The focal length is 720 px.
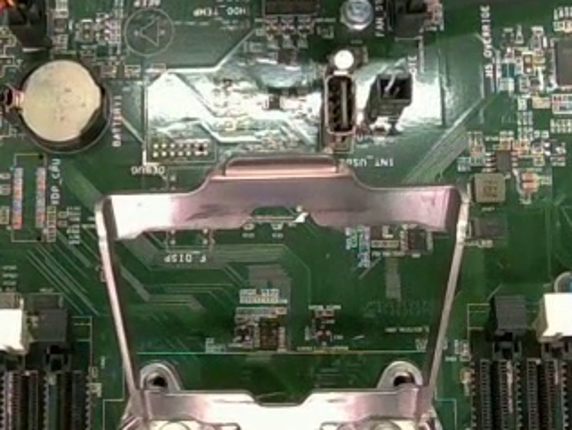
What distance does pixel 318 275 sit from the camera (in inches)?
6.55

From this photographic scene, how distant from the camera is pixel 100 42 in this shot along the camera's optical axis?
175mm

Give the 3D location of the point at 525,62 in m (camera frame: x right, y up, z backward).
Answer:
(0.056, 0.036, -0.177)

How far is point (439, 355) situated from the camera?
6.41 inches

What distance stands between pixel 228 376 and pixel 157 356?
1.7 centimetres

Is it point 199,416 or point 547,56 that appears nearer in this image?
point 199,416

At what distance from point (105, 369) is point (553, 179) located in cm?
11.2

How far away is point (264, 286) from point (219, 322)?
0.044 feet

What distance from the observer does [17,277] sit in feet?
0.539

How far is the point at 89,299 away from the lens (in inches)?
6.45

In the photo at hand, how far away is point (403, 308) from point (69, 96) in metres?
0.092

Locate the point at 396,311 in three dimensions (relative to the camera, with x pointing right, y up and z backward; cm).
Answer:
(2.5, -2.2, -16.5)

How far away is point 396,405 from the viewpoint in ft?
0.516

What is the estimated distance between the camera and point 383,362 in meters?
0.163

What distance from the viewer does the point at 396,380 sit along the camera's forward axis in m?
0.163

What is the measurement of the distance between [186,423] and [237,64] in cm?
8.5

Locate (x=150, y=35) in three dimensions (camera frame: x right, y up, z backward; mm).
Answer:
(-33, 44, -176)

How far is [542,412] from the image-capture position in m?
0.158

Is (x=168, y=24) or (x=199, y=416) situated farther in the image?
(x=168, y=24)

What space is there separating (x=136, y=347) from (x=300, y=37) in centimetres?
8.4
